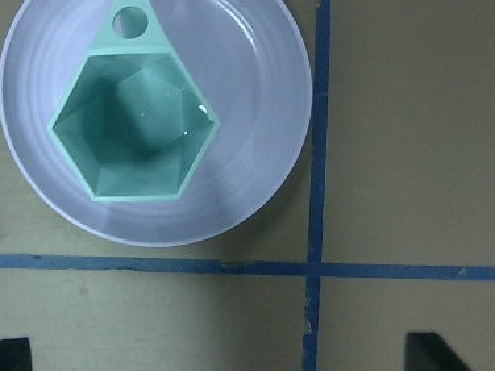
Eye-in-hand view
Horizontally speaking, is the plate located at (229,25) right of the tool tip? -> Yes
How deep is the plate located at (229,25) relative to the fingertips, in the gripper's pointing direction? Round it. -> It's 26 cm.
